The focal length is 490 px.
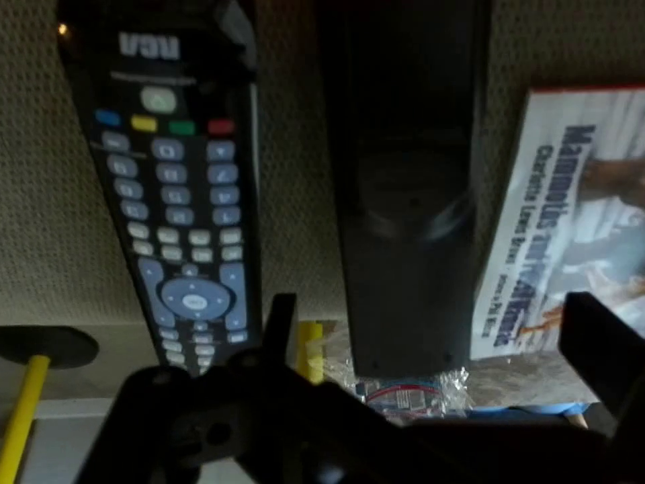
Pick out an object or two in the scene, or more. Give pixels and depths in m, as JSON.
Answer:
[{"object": "RCA remote", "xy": [176, 175], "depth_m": 0.140}, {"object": "picture book", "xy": [633, 202], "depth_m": 0.184}]

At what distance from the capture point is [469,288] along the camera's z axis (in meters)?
0.18

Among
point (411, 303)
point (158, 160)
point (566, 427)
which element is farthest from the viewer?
point (411, 303)

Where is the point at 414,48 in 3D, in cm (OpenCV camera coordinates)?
(2.4, -5.1, 13.0)

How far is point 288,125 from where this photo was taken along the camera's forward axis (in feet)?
0.54

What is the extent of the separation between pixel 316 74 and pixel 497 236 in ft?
0.32

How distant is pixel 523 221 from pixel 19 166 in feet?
0.60

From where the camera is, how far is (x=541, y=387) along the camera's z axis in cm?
76.4

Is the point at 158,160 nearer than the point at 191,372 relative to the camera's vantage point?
Yes

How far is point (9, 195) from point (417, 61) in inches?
5.96

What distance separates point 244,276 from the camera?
0.571ft

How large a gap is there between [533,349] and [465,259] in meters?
0.12

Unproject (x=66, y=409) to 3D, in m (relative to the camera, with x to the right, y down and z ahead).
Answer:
(-0.979, 0.643, 1.922)

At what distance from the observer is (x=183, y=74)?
0.12 meters

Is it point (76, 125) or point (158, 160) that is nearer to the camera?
point (158, 160)

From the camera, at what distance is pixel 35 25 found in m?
0.15

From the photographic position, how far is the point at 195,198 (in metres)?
0.15

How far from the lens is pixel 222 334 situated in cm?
19.9
